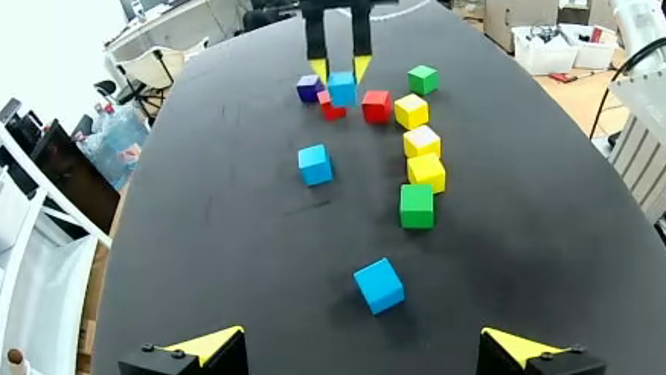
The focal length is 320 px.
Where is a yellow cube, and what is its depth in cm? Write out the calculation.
Pixel: (425, 169)
Edges: (407, 173), (445, 173)
Size in pixels = 445 − 407 = 38 px
Real size ≈ 3.7 cm
Distance = focal length × real size ÷ size in pixels = 320 × 3.7 ÷ 38 = 31.2 cm
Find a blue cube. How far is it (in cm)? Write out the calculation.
Pixel: (378, 281)
Edges: (370, 266), (391, 307)
Size in pixels = √((391 − 370)² + (307 − 266)²) = 46 px
Real size ≈ 3.7 cm
Distance = focal length × real size ÷ size in pixels = 320 × 3.7 ÷ 46 = 25.7 cm
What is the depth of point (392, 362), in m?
0.237
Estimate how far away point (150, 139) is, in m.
0.514
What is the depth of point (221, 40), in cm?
275.0
